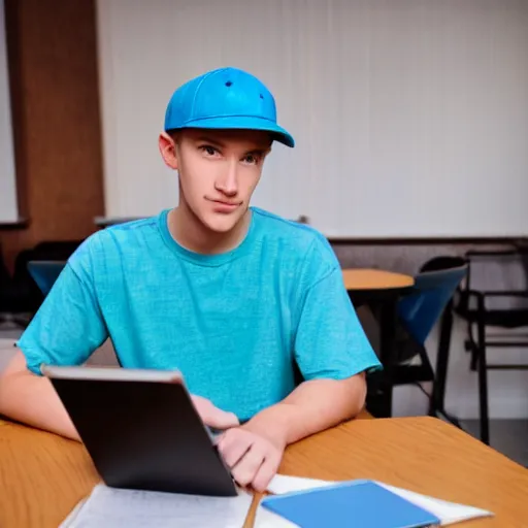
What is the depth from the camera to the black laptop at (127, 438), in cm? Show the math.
Edge pixels: (42, 367), (236, 493)
Real span across the line of sight ≈ 23.6 cm
Span in the image = sqrt((236 - 42)^2 + (493 - 367)^2) = 231 px
Focal length ≈ 660 px
Depth = focal length * real span / span in the image = 660 * 23.6 / 231 = 67.4 cm
